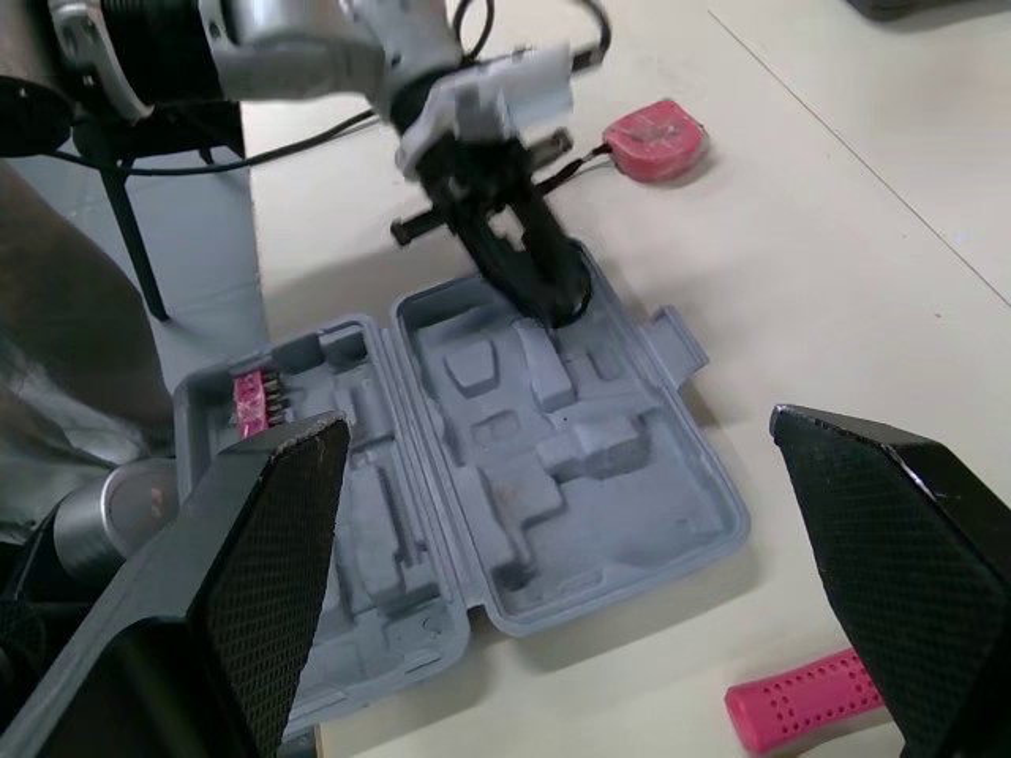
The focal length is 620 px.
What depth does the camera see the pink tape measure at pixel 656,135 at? About 40.4 cm.
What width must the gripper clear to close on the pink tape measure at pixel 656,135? About 6.0 cm.
